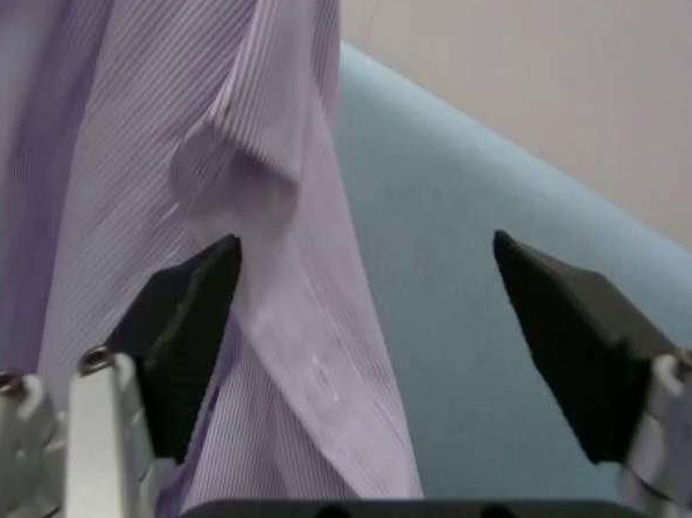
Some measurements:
Which has the larger depth value, point (x=403, y=25) or point (x=642, y=118)? Point (x=403, y=25)
Please determine how far apart point (x=454, y=485) and point (x=393, y=321) are. (Unit: cm) Approx. 17.6 centimetres
If you measured straight from point (x=469, y=159) to point (x=642, y=118) with a ruler, what would you get? (Unit: cm) Approx. 21.4 centimetres
Quick one: depth of point (x=393, y=321)? (Unit: cm) Approx. 49.6 centimetres
